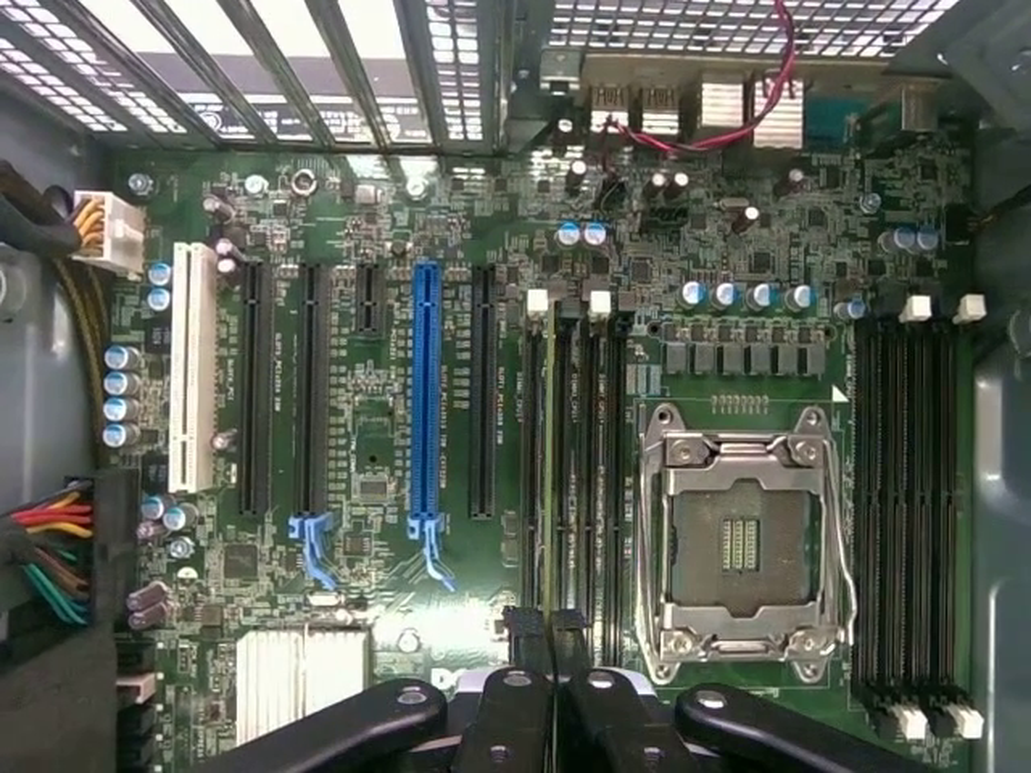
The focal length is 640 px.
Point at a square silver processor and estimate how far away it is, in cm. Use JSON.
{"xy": [743, 564], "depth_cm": 23.4}
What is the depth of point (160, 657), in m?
0.229
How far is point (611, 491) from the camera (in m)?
0.234
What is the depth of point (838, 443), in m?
0.239
